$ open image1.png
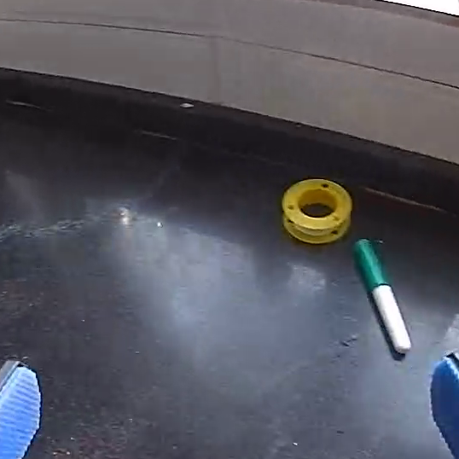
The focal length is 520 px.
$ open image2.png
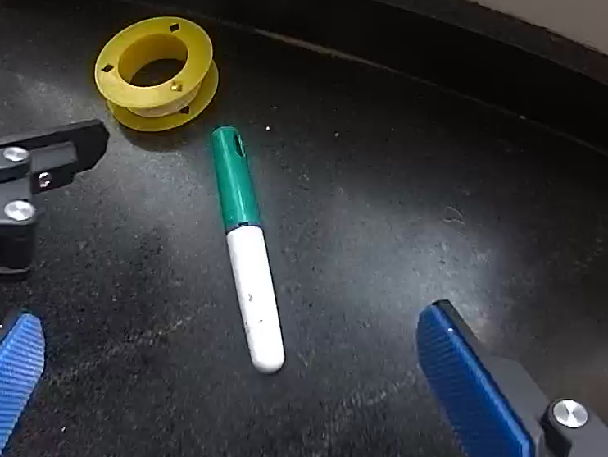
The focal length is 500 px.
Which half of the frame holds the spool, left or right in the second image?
left
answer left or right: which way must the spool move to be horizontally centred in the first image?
left
